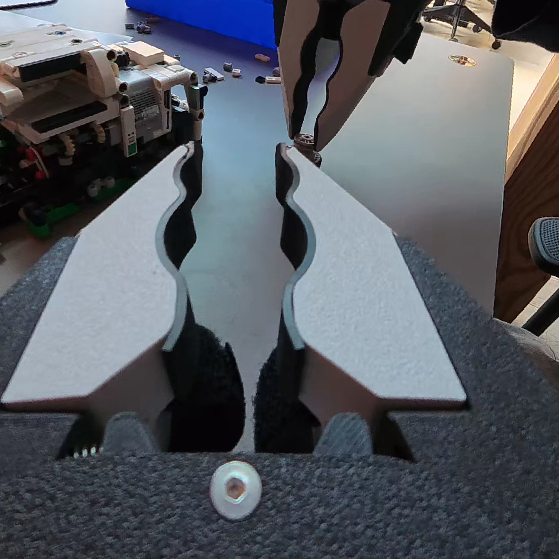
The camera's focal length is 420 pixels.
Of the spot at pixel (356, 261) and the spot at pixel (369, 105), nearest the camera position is the spot at pixel (356, 261).
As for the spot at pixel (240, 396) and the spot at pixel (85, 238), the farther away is the spot at pixel (240, 396).
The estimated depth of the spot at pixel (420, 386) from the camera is 7.2cm.
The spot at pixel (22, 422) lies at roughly 6.3cm from the camera.
